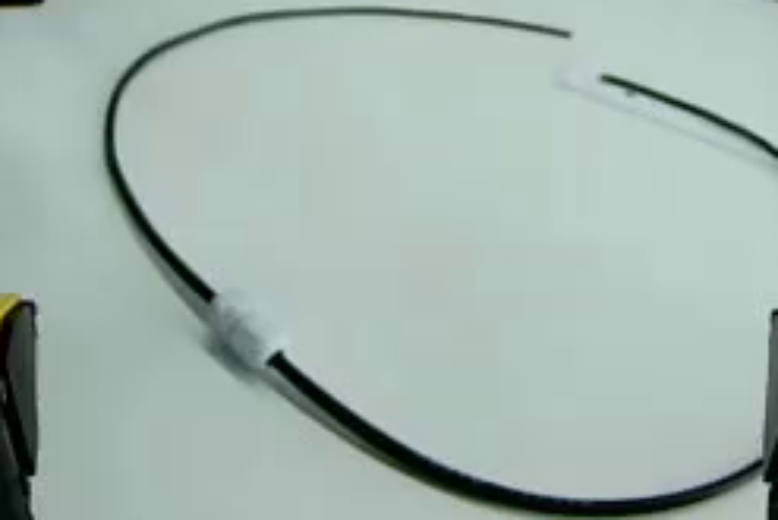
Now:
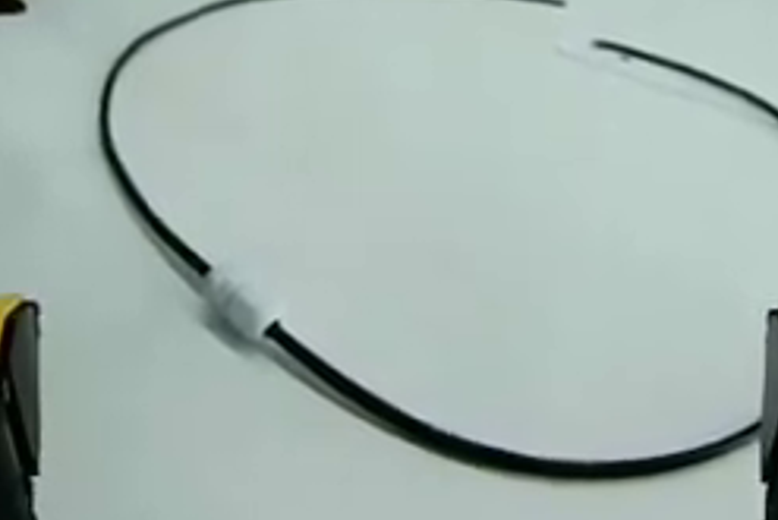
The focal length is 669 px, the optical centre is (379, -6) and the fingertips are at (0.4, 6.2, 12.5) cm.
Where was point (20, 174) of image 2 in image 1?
[24, 182]
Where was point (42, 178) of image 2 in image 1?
[46, 187]
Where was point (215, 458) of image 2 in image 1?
[215, 484]
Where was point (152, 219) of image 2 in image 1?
[156, 239]
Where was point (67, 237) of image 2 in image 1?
[70, 250]
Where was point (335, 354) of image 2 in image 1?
[335, 386]
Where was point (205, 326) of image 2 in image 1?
[208, 351]
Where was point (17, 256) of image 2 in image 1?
[18, 261]
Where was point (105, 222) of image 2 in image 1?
[108, 238]
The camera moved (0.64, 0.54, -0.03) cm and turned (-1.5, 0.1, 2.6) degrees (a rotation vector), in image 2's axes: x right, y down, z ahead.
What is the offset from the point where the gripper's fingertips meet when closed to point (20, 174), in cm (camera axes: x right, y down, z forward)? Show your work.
In image 1: (24, 182)
Lens distortion: too large to triangulate
Depth ≈ 29.8 cm
Right of the camera ≈ -18.4 cm
Down from the camera ≈ 9.2 cm
From the fingertips = (right, down, depth) − fingertips = (-18.4, 9.2, 29.8) − (0.4, 6.2, 12.5) = (-18.8, 3.0, 17.3) cm
Would closing now pinch that exact spot? no
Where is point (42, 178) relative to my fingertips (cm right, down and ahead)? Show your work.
In image 1: (46, 187)
Lens distortion: noticeable, but triangulation still works here
With the camera's turn undone = (46, 187) rotated by (1.5, -0.1, -2.6) degrees = (56, 183)
Parallax in x = 56 − 42 = 14 px
Pixels from centre = 56 − 379 = -323 px
Depth = (focal length × move right − pixels from centre × move ahead) / parallax = (669 × 0.64 − (-323) × (-0.03)) / 14 = (428.16 − 9.69) / 14 = 418.47 / 14 = 29.9 cm
Right of the camera ≈ -17.1 cm
Down from the camera ≈ 9.3 cm
From the fingertips = (right, down, depth) − fingertips = (-17.1, 9.3, 29.9) − (0.4, 6.2, 12.5) = (-17.5, 3.1, 17.4) cm
Would closing now pinch that exact spot? no
